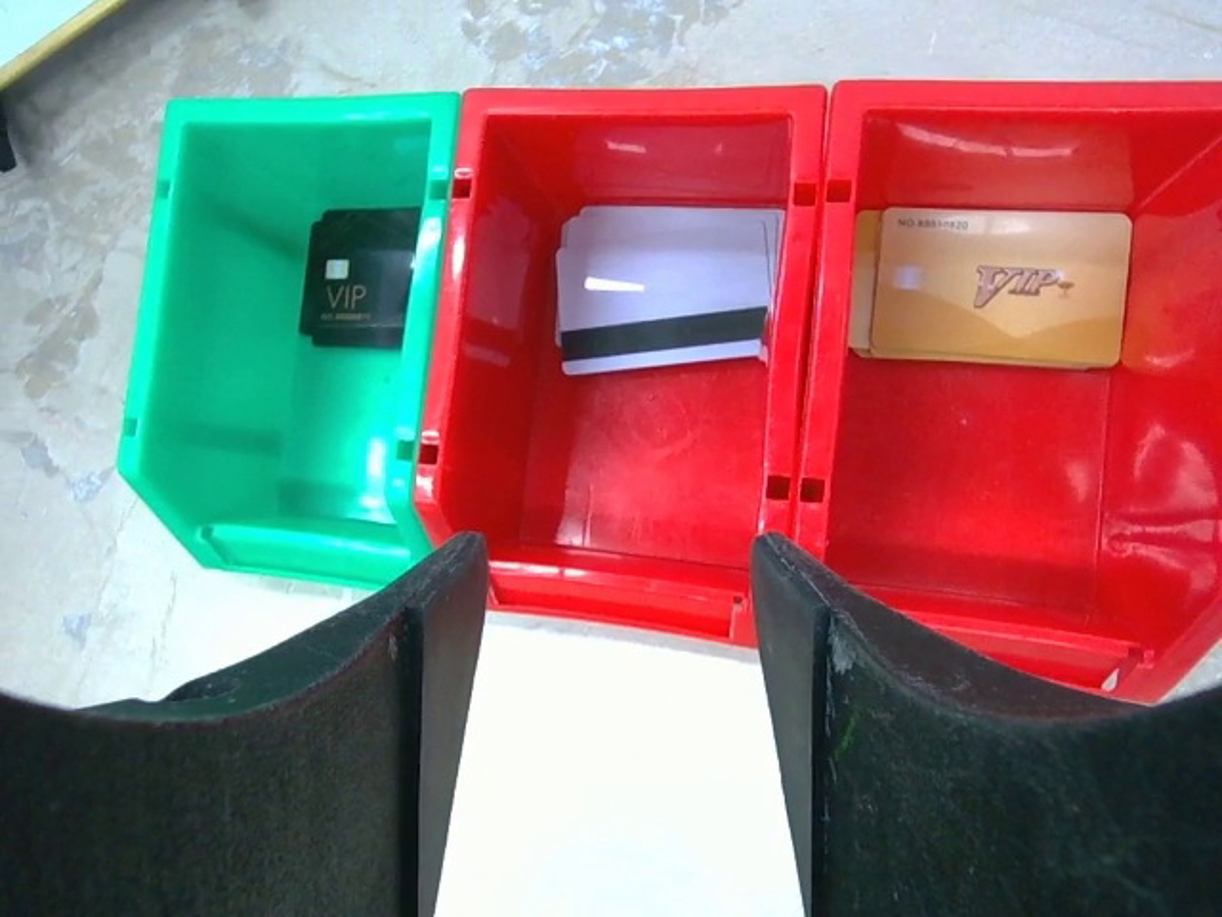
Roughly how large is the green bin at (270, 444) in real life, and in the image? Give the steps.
Real span ~ 18.2 cm
Edges: (269, 574), (301, 100)
Span in pixels = sqrt((301 - 269)**2 + (574 - 100)**2) = 475 px
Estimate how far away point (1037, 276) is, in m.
0.27
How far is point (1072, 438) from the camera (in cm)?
27.2
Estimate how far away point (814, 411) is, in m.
0.21
